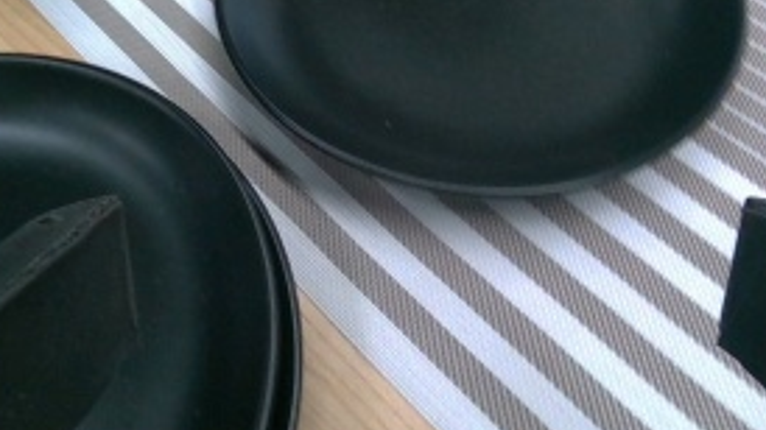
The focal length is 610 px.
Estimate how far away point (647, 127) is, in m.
0.217
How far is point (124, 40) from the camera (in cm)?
26.7
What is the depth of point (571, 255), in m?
0.215
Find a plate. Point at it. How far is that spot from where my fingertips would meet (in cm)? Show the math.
Where the fingertips would meet: pixel (418, 226), depth ≈ 11.2 cm
Plate: pixel (482, 9), depth ≈ 26.2 cm
Forward = object depth - fingertip depth = 26.2 - 11.2 = 15.0 cm
Right of the fingertips ≈ 4.0 cm
Down from the fingertips ≈ -8.3 cm
Straight-line distance = √(forward² + right² + down²) = √(15.0² + 4.0² + (-8.3)²) = 17.6 cm
